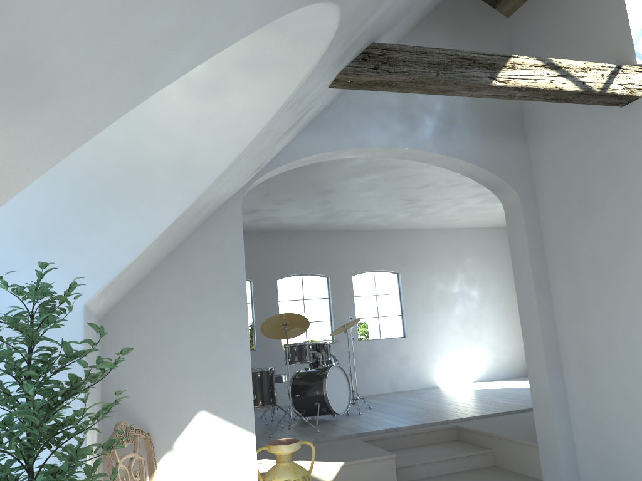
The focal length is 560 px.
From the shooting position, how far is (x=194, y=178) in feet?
9.22

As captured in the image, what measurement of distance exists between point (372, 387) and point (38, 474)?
26.7 ft

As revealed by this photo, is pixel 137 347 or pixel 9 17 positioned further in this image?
pixel 137 347

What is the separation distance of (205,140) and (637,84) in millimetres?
3235

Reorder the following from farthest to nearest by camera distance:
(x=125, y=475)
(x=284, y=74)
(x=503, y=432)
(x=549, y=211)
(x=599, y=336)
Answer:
1. (x=503, y=432)
2. (x=549, y=211)
3. (x=599, y=336)
4. (x=125, y=475)
5. (x=284, y=74)

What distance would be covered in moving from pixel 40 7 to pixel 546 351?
497 centimetres

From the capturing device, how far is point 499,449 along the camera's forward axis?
5494 millimetres

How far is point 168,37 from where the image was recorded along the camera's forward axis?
0.97 m

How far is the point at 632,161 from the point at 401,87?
192 cm

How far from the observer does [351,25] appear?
2336 mm

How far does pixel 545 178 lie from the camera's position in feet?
16.5

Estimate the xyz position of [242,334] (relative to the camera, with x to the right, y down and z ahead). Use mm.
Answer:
(-575, 690, 4094)

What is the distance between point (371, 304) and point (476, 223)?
257cm

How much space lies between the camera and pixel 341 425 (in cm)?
665

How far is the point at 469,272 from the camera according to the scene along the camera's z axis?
1075 cm

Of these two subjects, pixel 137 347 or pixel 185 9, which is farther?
pixel 137 347

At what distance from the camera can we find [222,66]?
92.8 inches

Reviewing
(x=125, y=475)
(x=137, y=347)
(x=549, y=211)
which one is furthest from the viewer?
(x=549, y=211)

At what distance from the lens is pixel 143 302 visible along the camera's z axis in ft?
12.9

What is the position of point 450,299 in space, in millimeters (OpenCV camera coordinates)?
(2448, 1109, 10514)

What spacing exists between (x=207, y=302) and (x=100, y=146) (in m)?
1.73

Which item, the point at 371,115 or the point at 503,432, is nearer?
the point at 371,115

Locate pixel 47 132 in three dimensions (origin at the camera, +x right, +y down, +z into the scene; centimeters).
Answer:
(-44, -17, 89)
